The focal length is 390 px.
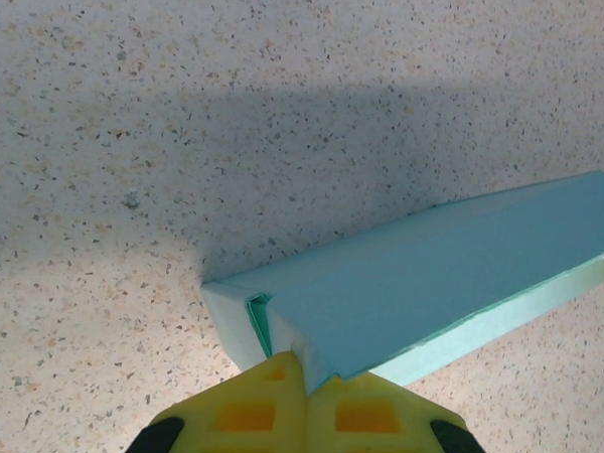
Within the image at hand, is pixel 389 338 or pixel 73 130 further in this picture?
pixel 73 130

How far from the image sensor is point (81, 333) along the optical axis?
175mm

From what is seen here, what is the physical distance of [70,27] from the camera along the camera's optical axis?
0.18 m

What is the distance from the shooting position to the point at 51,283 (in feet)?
0.57

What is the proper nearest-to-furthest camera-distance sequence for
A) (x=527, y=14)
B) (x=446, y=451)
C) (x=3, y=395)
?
(x=446, y=451) < (x=3, y=395) < (x=527, y=14)

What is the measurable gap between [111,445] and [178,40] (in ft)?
0.65

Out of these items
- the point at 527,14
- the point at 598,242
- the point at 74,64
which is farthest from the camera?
the point at 527,14

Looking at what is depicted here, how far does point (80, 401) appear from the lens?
17.2 centimetres

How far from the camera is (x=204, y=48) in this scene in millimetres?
206

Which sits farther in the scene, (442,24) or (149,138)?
(442,24)

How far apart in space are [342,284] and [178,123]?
13.6 cm

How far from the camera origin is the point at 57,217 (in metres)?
0.18

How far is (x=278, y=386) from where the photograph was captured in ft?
0.24

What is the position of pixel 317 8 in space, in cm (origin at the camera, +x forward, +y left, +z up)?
(23.2, -0.9, 12.9)

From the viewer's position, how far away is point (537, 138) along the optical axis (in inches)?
11.44

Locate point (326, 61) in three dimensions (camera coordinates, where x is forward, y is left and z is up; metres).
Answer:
(0.232, -0.014, 0.097)

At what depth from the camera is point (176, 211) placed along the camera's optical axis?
195 millimetres

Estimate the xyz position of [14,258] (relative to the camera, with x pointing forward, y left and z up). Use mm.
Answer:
(168, 125, -14)

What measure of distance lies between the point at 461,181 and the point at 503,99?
76 mm

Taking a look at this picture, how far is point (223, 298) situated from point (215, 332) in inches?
1.91

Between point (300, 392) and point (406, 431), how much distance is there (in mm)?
20

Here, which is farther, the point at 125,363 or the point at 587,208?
the point at 125,363

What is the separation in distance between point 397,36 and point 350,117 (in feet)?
0.22
